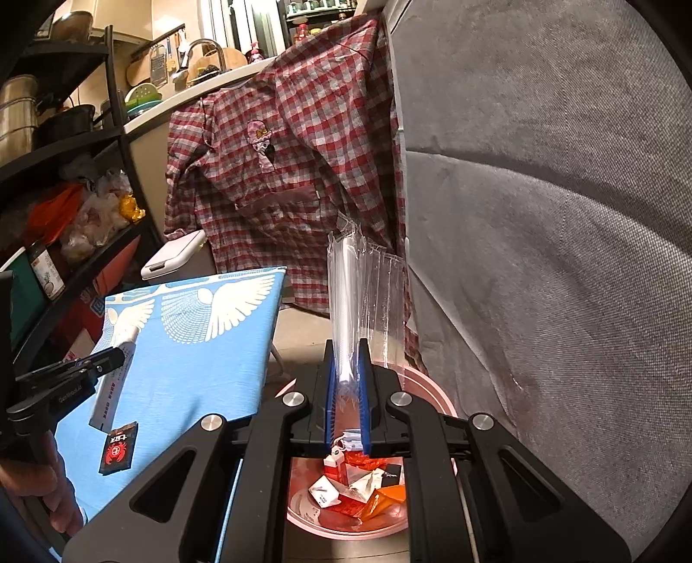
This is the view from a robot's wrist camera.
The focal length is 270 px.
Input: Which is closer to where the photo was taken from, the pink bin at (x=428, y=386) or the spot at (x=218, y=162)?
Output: the pink bin at (x=428, y=386)
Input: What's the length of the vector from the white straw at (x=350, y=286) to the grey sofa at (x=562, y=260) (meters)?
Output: Somewhere around 0.122 meters.
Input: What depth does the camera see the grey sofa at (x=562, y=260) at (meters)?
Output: Depth: 0.106 meters.
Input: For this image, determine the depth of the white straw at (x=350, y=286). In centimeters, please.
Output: Roughly 15.0 centimeters from the viewpoint.
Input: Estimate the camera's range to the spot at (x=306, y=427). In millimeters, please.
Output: That's 68 millimeters.
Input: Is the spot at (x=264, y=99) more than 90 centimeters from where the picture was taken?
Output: no
